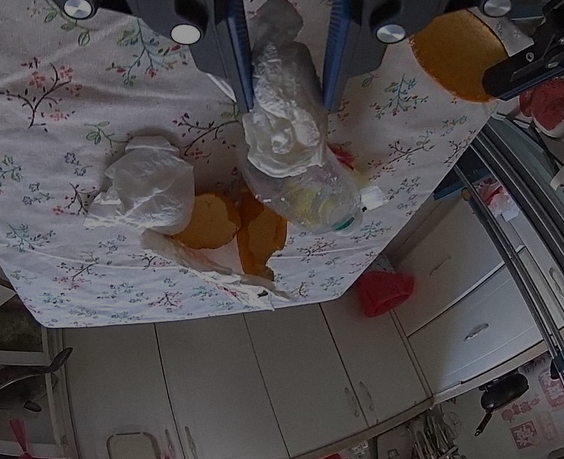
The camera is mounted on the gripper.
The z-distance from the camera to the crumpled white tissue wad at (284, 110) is 11.3 centimeters.
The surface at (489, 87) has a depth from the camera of 16.6 centimeters.
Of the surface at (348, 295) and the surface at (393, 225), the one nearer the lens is the surface at (393, 225).
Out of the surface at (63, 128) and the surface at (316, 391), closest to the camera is the surface at (63, 128).
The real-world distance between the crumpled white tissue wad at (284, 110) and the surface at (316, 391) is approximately 141.0 centimeters.
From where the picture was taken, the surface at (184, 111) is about 22.1 centimeters away.
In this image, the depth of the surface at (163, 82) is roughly 19.7 centimeters.
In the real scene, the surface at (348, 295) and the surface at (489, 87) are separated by 157.7 centimeters, point to point.
